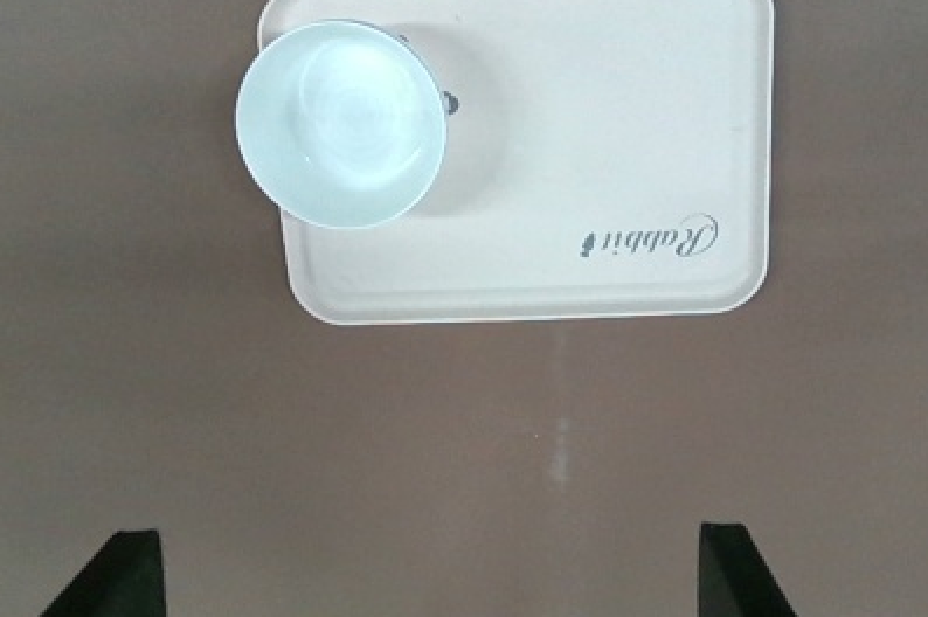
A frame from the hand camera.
[request] How far are the gripper fingertips from the tray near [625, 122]? Use cm. Roughly is fine.
[reply] 42
